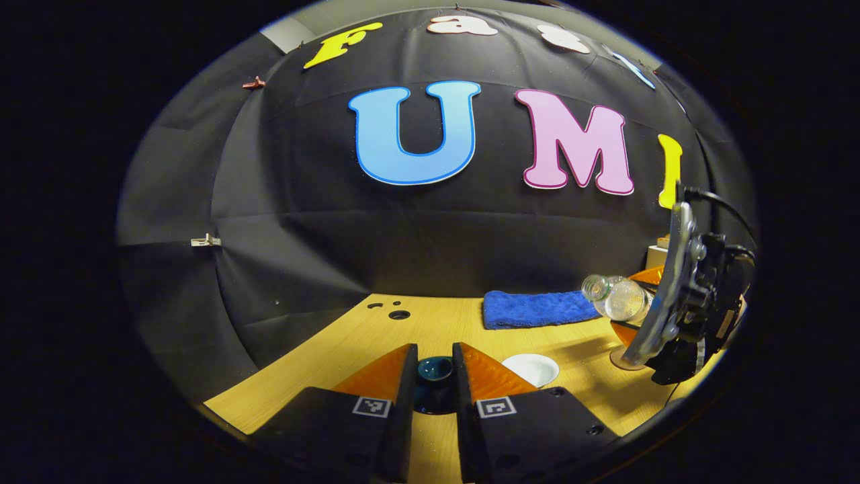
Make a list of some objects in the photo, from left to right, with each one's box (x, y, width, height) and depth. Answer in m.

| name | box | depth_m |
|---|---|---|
| blue letter U | [348, 81, 132, 104] | 0.449 |
| blue towel | [483, 290, 117, 39] | 0.456 |
| white bowl | [502, 354, 58, 34] | 0.218 |

